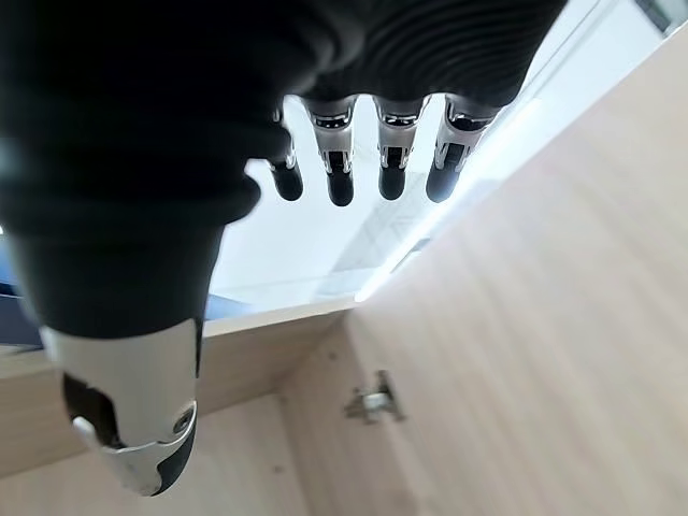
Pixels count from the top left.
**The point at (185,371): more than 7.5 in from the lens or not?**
no

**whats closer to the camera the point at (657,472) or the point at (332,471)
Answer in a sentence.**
For the point at (657,472) versus the point at (332,471), closer to the camera is the point at (657,472).

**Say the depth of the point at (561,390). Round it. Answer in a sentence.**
Relative to the camera, the point at (561,390) sits at a depth of 12 in.

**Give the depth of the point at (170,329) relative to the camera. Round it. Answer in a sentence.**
The camera sees the point at (170,329) at a depth of 3 in.

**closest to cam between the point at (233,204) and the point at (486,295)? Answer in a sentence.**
Looking at the point at (233,204) and the point at (486,295), what sits nearer the lens is the point at (233,204).

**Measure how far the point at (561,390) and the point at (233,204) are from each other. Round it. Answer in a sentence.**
The segment joining the point at (561,390) and the point at (233,204) has a length of 13 in.

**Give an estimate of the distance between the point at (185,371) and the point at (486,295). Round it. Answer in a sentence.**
The point at (185,371) and the point at (486,295) sit about 13 in from each other.

